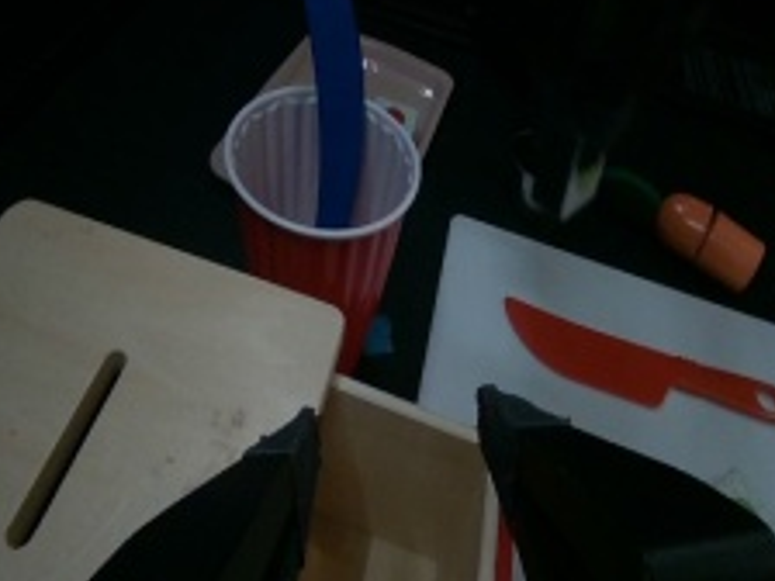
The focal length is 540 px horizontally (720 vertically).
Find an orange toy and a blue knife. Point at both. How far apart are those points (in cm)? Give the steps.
Orange toy: at (714, 229), depth ≈ 36.6 cm
Blue knife: at (337, 63), depth ≈ 25.6 cm
Offset in the image plane ≈ 25.4 cm
Depth offset = 36.6 − 25.6 = 11.0 cm
Straight-line distance = √(offset in the image plane² + depth offset²) = √(25.4² + 11.0²) = 27.7 cm
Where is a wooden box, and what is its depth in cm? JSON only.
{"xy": [153, 409], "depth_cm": 16.7}
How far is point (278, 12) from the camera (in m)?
0.507
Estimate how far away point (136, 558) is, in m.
0.079
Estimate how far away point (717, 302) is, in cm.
37.1
